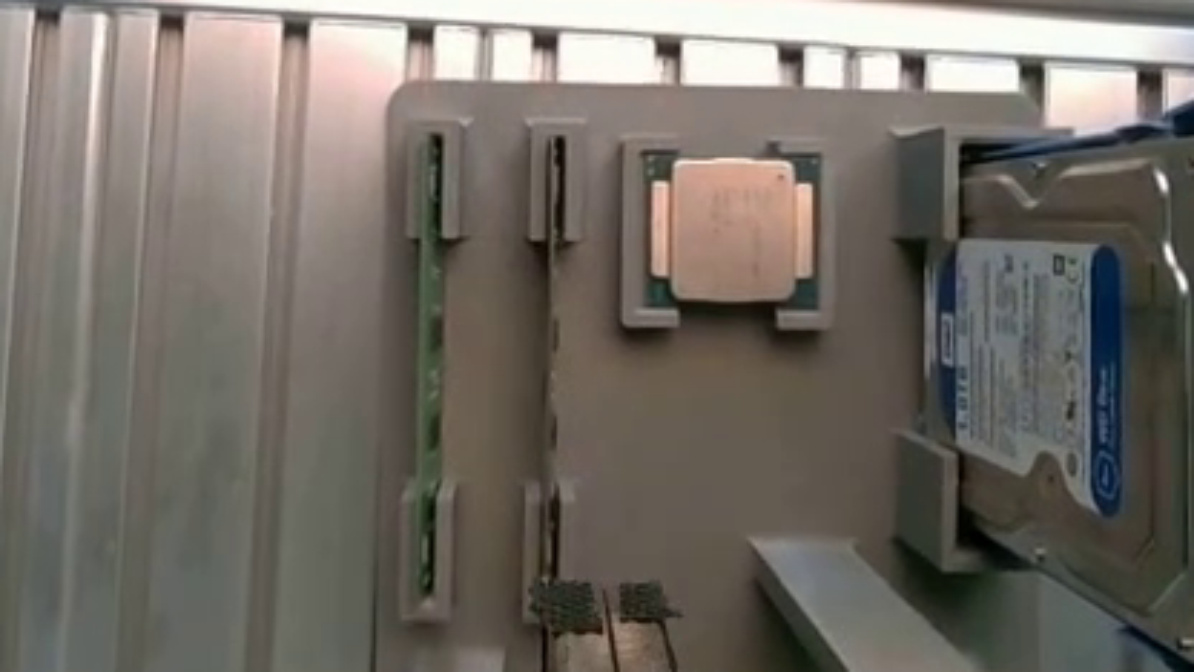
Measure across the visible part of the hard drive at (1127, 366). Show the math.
Real span ~ 10.1 cm
Edge pixels: (1125, 142), (1130, 624)
Span in pixels = sqrt((1130 - 1125)**2 + (624 - 142)**2) = 482 px
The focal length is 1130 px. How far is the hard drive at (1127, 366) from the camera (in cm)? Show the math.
Depth = focal length * real span / span in pixels = 1130 * 10.1 / 482 = 23.7 cm
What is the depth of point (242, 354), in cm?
35.7
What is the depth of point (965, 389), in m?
0.317
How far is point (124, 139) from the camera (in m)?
0.360
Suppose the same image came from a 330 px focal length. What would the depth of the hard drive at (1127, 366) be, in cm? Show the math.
Depth = focal length * real span / span in pixels = 330 * 10.1 / 482 = 6.9 cm
